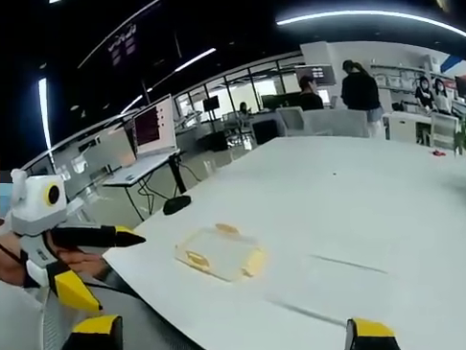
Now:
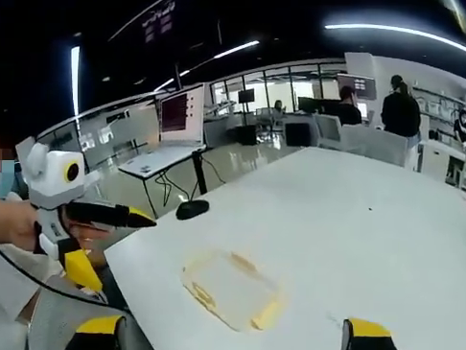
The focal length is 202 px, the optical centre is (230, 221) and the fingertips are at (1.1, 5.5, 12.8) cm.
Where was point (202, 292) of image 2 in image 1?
[197, 257]
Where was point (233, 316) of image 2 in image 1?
[225, 271]
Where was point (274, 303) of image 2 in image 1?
[259, 254]
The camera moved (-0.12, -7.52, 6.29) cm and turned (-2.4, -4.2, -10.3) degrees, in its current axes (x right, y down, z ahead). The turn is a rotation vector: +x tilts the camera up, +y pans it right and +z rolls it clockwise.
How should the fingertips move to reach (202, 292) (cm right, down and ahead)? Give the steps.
Same point in image 1: (197, 257)
Lens distortion: too large to triangulate
Estimated depth: about 30.5 cm
Right of the camera: about -4.3 cm
Down from the camera: about 11.3 cm
From the fingertips = (right, down, depth) - fingertips = (-4.3, 11.3, 30.5) - (1.1, 5.5, 12.8) = (-5.4, 5.8, 17.7) cm
Between the fingers? no
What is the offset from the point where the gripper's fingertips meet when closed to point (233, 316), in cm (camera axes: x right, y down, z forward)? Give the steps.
Same point in image 1: (225, 271)
Lens distortion: too large to triangulate
Estimated depth: about 29.0 cm
Right of the camera: about 0.5 cm
Down from the camera: about 14.8 cm
From the fingertips = (right, down, depth) - fingertips = (0.5, 14.8, 29.0) - (1.1, 5.5, 12.8) = (-0.6, 9.3, 16.2) cm
Between the fingers? no
